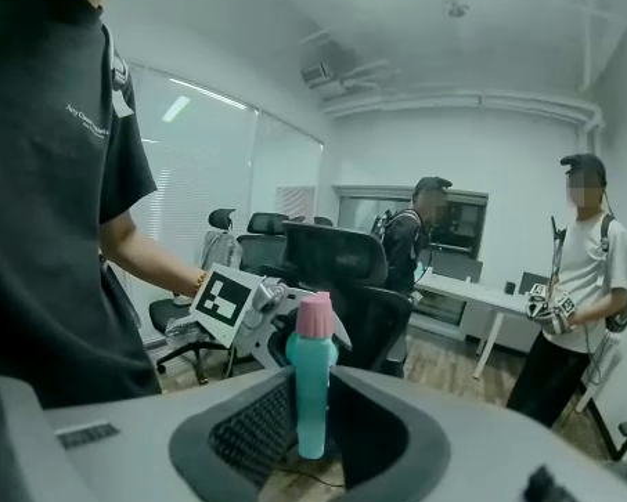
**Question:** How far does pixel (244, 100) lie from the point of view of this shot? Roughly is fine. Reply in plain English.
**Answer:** Looks like 2.0 m.

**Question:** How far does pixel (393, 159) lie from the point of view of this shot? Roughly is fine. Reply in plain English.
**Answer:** Looks like 2.8 m.

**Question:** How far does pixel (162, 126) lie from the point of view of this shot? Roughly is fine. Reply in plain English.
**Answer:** Looks like 1.5 m.

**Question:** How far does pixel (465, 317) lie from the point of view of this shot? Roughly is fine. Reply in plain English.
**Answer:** Looks like 2.3 m.

